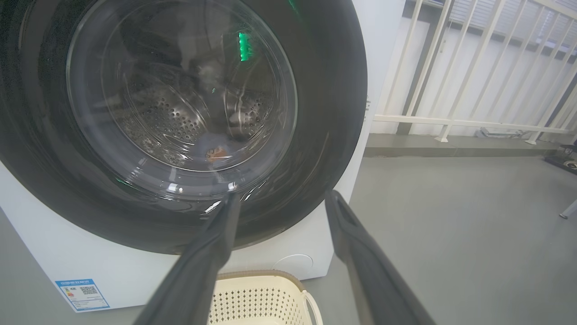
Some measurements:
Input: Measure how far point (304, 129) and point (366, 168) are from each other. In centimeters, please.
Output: 88.8 centimetres
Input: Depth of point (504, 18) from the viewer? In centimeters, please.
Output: 90.6 centimetres
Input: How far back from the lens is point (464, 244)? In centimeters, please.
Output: 72.1 centimetres
